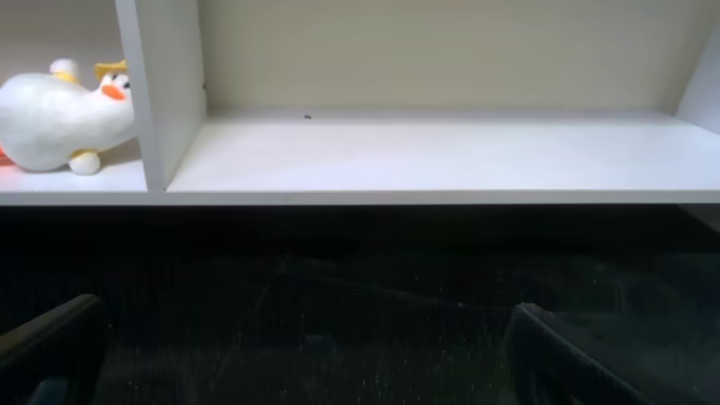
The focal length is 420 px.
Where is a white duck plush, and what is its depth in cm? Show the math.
Location: (61, 121)
Endpoints: (30, 73), (30, 170)
Size in pixels = 170 − 73 = 97 px
True size ≈ 7.5 cm
Distance = focal length × true size / size in pixels = 420 × 7.5 / 97 = 32.5 cm
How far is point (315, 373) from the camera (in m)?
0.277
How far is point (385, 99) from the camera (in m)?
0.489
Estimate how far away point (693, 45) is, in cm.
46.0
